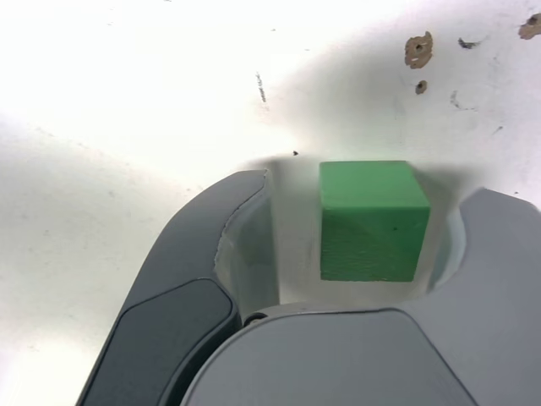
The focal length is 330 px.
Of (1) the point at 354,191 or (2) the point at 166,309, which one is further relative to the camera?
(1) the point at 354,191

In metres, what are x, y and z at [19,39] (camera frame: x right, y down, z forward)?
(-0.107, -0.071, 0.141)

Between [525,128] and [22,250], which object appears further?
[22,250]

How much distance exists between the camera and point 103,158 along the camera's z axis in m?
0.170

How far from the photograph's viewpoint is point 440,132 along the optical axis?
0.144 metres

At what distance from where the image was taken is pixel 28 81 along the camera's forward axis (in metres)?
0.151

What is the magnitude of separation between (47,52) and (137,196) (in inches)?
3.02

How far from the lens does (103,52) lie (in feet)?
0.461

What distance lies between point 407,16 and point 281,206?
0.099 metres

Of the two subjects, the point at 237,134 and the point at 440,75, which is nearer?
the point at 440,75

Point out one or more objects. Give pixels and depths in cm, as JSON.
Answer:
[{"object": "white table", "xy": [153, 101], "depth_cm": 15.0}, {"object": "green cube", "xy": [373, 223], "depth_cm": 12.0}]

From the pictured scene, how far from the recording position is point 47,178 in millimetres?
180

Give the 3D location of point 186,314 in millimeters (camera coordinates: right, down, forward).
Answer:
(-17, 23, 68)

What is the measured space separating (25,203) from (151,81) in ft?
0.379

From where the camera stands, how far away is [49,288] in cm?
23.4

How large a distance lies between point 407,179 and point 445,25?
59mm

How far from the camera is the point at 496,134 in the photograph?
0.142 m

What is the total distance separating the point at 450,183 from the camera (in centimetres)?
15.6
